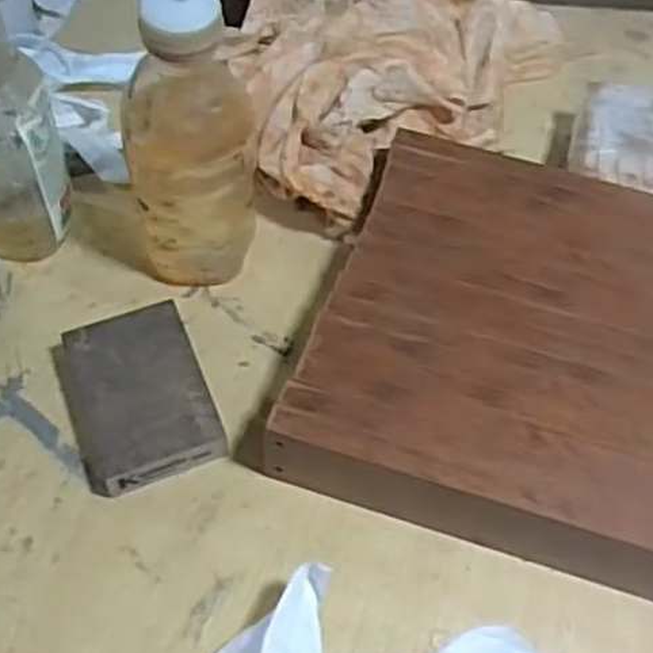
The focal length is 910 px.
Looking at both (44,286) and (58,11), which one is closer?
(44,286)

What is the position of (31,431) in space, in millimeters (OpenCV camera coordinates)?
(-170, 60, 532)

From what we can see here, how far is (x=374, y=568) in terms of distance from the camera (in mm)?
503

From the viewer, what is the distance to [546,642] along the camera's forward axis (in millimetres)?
483

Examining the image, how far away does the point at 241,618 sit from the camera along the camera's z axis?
0.489 metres

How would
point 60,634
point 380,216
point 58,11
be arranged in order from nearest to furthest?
point 60,634, point 380,216, point 58,11

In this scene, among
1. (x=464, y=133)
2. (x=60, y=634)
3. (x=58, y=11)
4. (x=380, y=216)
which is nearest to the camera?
(x=60, y=634)

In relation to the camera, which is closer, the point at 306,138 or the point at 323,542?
the point at 323,542

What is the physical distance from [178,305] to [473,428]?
20.9 cm

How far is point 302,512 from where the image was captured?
51.7cm

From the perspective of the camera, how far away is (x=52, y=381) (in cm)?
55.5

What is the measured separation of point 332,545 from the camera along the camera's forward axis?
50.8 cm

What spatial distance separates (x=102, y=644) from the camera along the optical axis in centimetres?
47.7

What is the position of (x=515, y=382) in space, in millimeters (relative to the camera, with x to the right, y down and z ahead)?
(103, 30, 496)

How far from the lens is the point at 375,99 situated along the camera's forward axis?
0.626 meters

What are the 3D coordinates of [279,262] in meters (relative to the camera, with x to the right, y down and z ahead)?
(-0.031, -0.044, 0.610)

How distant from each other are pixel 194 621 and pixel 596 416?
0.238m

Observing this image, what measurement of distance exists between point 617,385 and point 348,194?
0.688 ft

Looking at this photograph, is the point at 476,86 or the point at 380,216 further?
the point at 476,86

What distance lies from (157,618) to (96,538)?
5.6 cm

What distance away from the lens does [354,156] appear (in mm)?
613

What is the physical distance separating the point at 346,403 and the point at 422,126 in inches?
9.94

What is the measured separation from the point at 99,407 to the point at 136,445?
33 millimetres
